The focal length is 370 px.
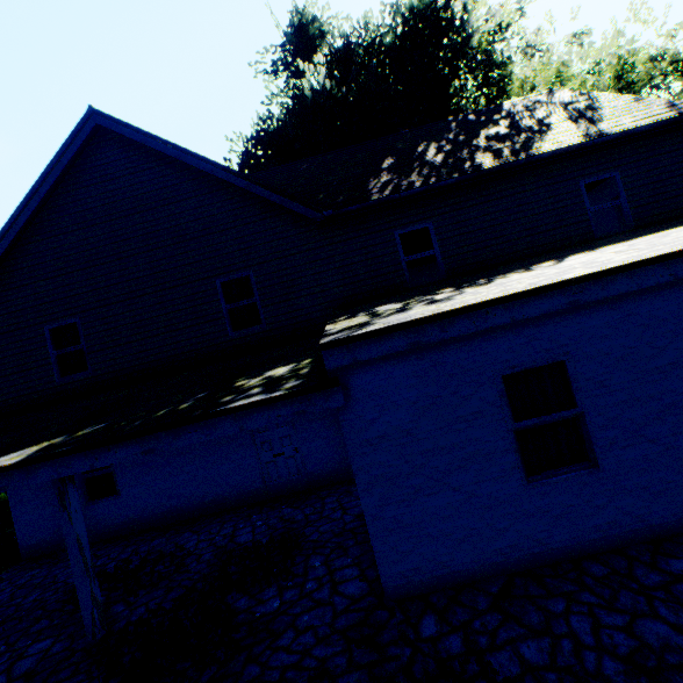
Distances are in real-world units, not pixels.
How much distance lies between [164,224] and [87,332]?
12.0ft

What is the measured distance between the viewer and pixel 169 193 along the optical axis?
10327 millimetres

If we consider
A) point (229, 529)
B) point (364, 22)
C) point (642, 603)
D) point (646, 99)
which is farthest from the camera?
point (364, 22)

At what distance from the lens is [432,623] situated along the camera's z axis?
431 centimetres

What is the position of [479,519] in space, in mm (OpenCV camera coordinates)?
(1782, 2299, 4792)

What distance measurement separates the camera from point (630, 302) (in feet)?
15.4

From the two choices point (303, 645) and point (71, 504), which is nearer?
point (303, 645)

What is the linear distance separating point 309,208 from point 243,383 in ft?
18.1

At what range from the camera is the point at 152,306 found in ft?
33.8

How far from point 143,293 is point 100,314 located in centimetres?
134

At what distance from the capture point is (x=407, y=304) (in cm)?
635

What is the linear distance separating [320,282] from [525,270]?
513 cm

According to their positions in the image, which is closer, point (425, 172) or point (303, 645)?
point (303, 645)

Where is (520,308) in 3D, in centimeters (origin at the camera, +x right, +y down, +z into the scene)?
(232, -43, 474)

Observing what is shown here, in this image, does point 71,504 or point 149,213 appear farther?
point 149,213

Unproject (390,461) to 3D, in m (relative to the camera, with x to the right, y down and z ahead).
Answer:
(0.65, 1.57, 4.88)

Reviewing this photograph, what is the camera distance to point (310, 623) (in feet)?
16.0

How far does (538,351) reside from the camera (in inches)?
188

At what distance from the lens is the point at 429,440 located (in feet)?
15.9

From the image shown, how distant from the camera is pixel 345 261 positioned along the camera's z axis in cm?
997

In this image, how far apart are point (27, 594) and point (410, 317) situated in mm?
10032

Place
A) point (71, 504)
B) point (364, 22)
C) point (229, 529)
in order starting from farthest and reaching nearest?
point (364, 22)
point (229, 529)
point (71, 504)

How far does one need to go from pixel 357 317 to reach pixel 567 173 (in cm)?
764
